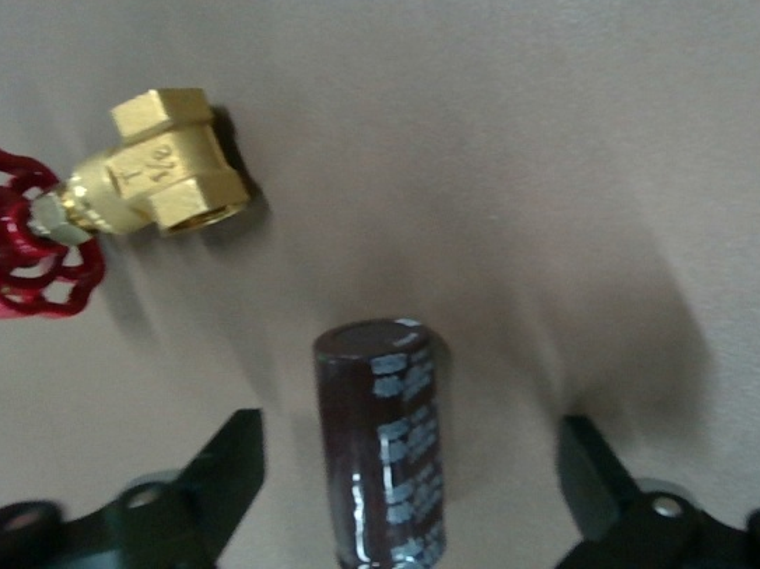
Question: tool tip to the brass valve at pixel (161, 165), distance please
A) 10.6 cm
B) 5.4 cm
Answer: A

Question: left or right of the jaws: the red handwheel at pixel (31, 255)
A) right
B) left
Answer: B

Question: Find the gripper-frame vertical offset from the pointing axis to the dark brown electrolytic capacitor at pixel (384, 438).
Answer: 1.8 cm up.

Question: For alignment with the dark brown electrolytic capacitor at pixel (384, 438), what lateral step should the arm take?
Answer: 0.4 cm left.

